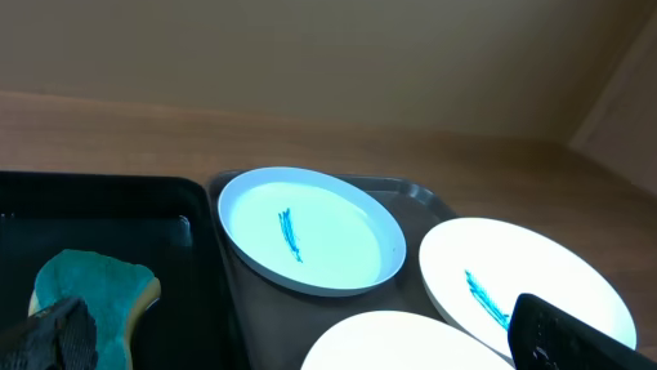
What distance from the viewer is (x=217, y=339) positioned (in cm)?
28.8

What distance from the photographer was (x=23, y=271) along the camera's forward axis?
0.932 feet

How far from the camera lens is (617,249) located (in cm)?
60.5

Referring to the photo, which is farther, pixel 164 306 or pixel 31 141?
pixel 31 141

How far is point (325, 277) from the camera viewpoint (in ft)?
1.21

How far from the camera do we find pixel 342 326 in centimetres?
30.8

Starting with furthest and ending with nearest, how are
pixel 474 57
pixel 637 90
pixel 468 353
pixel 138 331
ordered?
pixel 637 90, pixel 474 57, pixel 468 353, pixel 138 331

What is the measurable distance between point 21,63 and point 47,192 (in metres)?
0.27

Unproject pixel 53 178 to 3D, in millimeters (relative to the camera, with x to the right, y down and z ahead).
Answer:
(-215, -5, 313)

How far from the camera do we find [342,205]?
0.48 meters

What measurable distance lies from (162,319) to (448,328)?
0.709 ft

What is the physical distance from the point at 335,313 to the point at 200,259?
0.12 meters

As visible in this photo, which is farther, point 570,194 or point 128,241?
point 570,194

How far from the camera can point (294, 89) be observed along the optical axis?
65.7cm

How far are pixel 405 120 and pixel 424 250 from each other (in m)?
0.42

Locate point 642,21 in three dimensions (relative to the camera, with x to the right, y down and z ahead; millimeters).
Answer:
(650, -341, 890)

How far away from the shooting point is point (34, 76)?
1.616 feet

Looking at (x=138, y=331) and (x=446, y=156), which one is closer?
(x=138, y=331)

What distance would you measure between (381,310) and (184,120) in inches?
14.43

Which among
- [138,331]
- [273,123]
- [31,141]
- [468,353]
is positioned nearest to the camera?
[138,331]

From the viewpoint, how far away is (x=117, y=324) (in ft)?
0.81

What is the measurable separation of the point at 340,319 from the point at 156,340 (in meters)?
0.14

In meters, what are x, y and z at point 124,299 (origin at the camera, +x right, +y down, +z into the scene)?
(-0.129, 0.073, 0.259)
